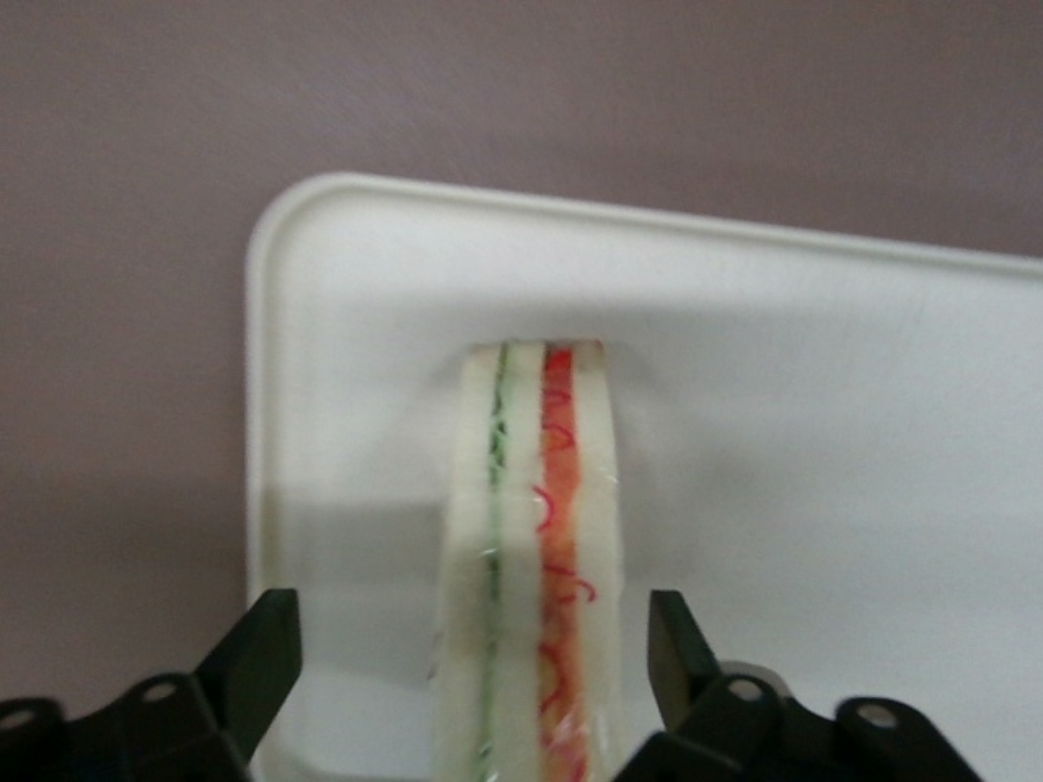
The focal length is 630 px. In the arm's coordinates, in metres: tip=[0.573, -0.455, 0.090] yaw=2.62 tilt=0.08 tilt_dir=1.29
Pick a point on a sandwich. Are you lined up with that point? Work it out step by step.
Sandwich: at (536, 538)
Where the gripper would land: (481, 574)
Error right in the picture ~ 0.016 m
Error up in the picture ~ 0.006 m
Picture right, in the arm's axes = (cos(yaw), sin(yaw)) = (cos(2.62), sin(2.62)) = (-0.867, 0.498)
Picture up, in the arm's axes = (-sin(yaw), cos(yaw)) = (-0.498, -0.867)
Move = error right * picture right + error up * picture up = 0.016 * (-0.867, 0.498) + 0.006 * (-0.498, -0.867) = (-0.017, 0.003) m
New position = tip + move = (0.573, -0.455) + (-0.017, 0.003) = (0.556, -0.452) m
Length of the move = sqrt((-0.017)**2 + 0.003**2) = 0.017 m
Lined up (within 0.02 m)? 0.017 < 0.02, so yes
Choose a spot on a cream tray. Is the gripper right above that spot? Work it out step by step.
Cream tray: at (815, 408)
Where the gripper would land: (481, 574)
Error right in the picture ~ 0.123 m
Error up in the picture ~ 0.029 m
Picture right, in the arm's axes = (cos(yaw), sin(yaw)) = (cos(2.62), sin(2.62)) = (-0.867, 0.498)
Picture up, in the arm's axes = (-sin(yaw), cos(yaw)) = (-0.498, -0.867)
Move = error right * picture right + error up * picture up = 0.123 * (-0.867, 0.498) + 0.029 * (-0.498, -0.867) = (-0.121, 0.036) m
New position = tip + move = (0.573, -0.455) + (-0.121, 0.036) = (0.452, -0.419) m
Length of the move = sqrt((-0.121)**2 + 0.036**2) = 0.126 m
Lined up (within 0.02 m)? 0.126 >= 0.02, so no
